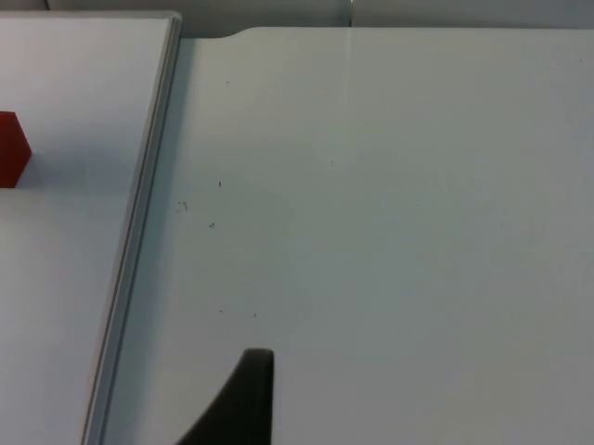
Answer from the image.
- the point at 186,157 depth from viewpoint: 56.0 cm
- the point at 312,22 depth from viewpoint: 75.2 cm
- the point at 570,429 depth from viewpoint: 38.5 cm
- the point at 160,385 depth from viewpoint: 40.5 cm
